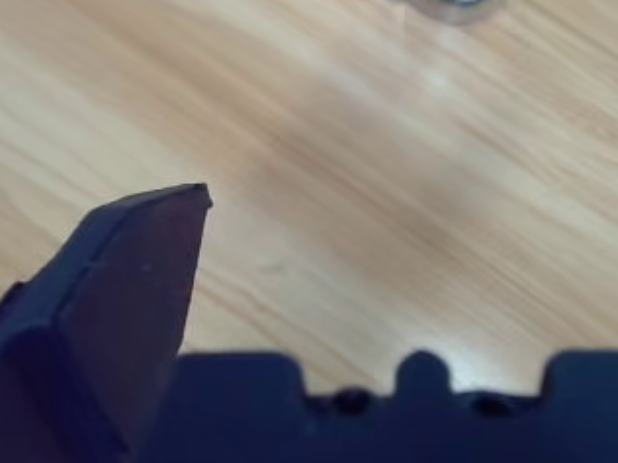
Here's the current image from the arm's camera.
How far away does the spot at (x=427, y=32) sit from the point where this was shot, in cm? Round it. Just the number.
31
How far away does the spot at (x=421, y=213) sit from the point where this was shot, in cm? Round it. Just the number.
30
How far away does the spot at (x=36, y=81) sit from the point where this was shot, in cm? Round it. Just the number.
33
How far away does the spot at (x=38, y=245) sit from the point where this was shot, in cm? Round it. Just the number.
32
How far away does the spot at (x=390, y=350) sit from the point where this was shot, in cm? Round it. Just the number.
29
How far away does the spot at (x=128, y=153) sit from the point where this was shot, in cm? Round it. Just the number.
32
